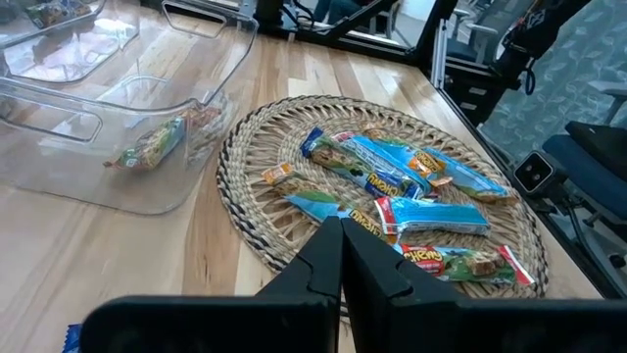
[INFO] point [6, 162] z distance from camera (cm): 25.9
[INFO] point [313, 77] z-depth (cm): 56.3
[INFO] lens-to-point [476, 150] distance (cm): 49.5
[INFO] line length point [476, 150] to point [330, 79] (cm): 27.4
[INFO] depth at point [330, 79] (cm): 57.3
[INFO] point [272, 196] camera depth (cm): 28.8
